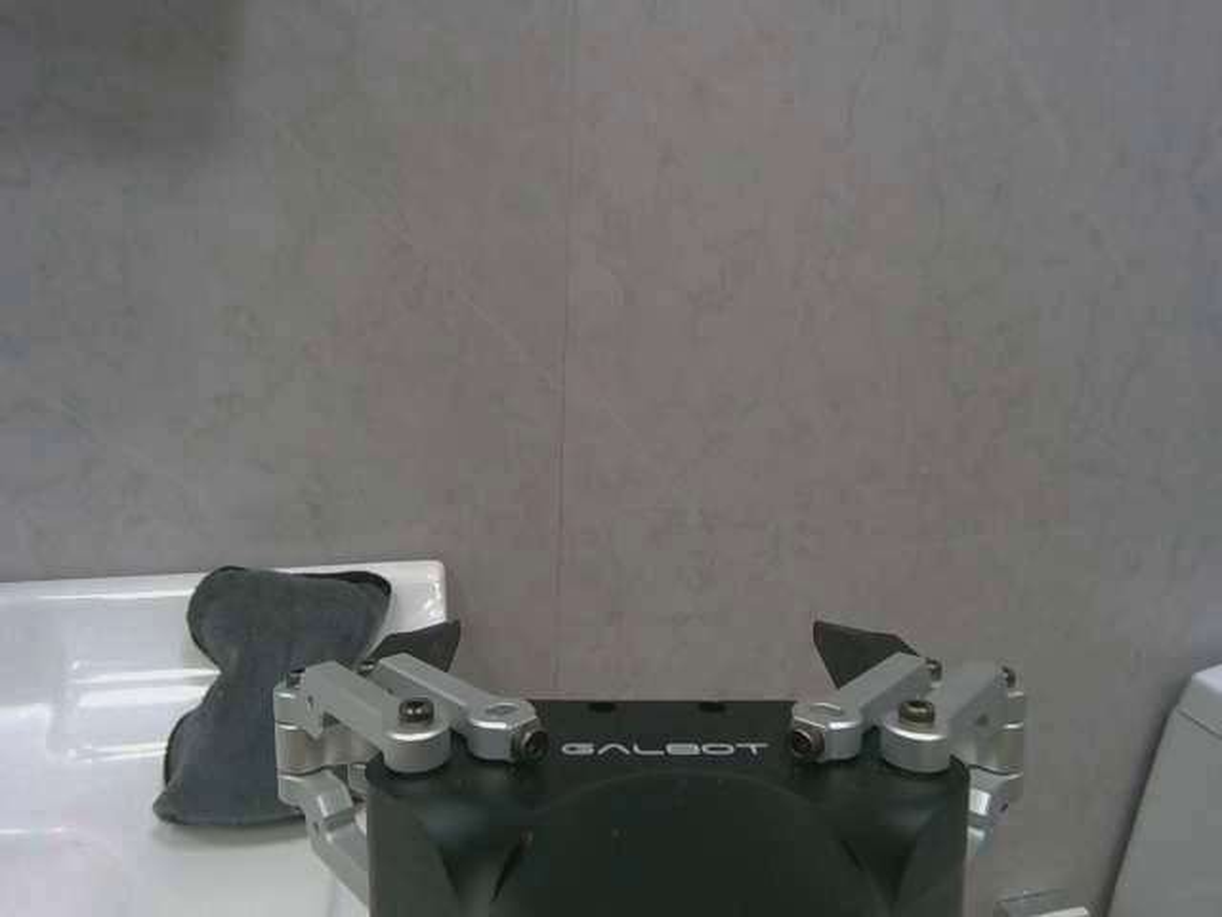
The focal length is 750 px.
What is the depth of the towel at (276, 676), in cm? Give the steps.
Actual size ≈ 13.7 cm
Edge pixels: (251, 825), (294, 573)
Size in the image = √((294 − 251)² + (825 − 573)²) = 256 px
Depth = focal length × actual size ÷ size in the image = 750 × 13.7 ÷ 256 = 40.1 cm
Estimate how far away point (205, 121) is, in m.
0.397
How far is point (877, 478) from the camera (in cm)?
56.0
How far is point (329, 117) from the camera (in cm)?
41.0
